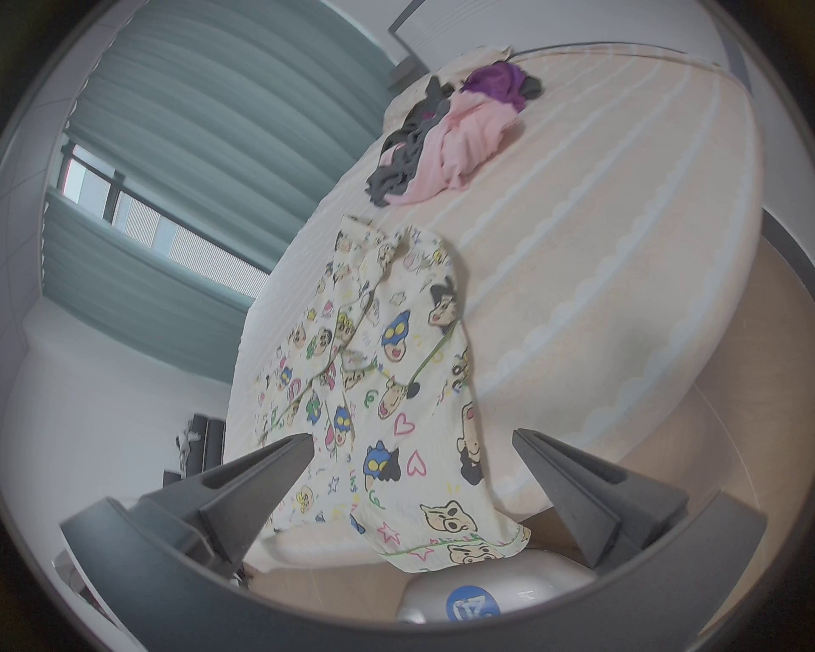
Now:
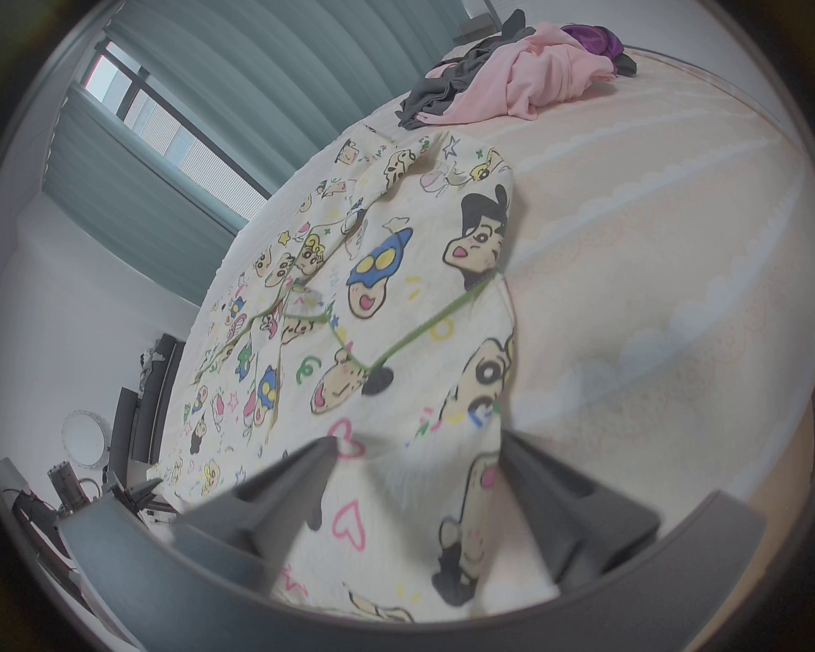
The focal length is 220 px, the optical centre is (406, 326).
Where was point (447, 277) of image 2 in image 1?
[433, 331]
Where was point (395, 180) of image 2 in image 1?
[387, 266]
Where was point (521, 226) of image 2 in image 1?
[467, 288]
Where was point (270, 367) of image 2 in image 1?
[339, 407]
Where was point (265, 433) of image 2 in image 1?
[349, 446]
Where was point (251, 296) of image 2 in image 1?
[297, 364]
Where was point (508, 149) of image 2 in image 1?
[452, 226]
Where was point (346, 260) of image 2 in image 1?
[371, 327]
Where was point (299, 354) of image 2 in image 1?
[361, 391]
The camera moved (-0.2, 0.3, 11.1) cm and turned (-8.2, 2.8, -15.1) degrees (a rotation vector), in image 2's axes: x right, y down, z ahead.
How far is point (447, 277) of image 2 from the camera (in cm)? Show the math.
Match in image 1: (433, 331)
Lens distortion: small
With the camera's turn undone = (433, 331) rotated by (8.2, -2.8, 15.1) degrees = (424, 305)
Shift in y = 305 − 277 = 28 px
Pixels from centre = 305 − 326 = -21 px
Depth = (focal length × move down − pixels from centre × move ahead) / shift = (220 × 0.3 − (-21) × 11.1) / 28 = (66 − (-233.1)) / 28 = 299.1 / 28 = 10.7 cm
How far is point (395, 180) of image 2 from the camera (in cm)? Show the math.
Match in image 1: (387, 266)
Lens distortion: too large to triangulate
Depth by eye ≈ 19.1 cm
